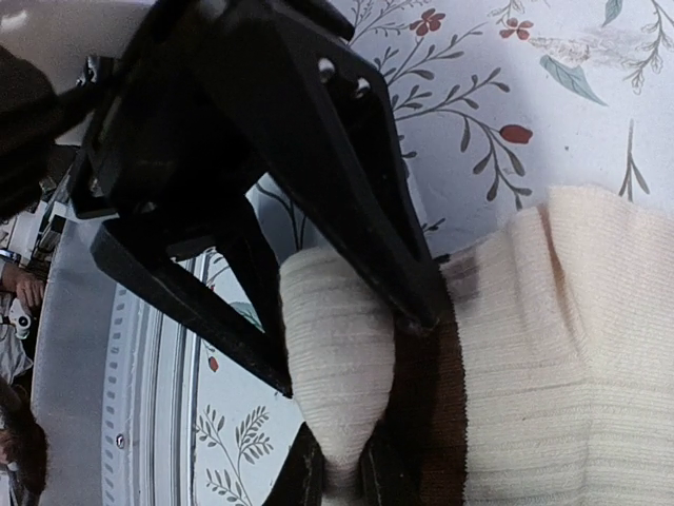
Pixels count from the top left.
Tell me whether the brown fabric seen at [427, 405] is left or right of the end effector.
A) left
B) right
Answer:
B) right
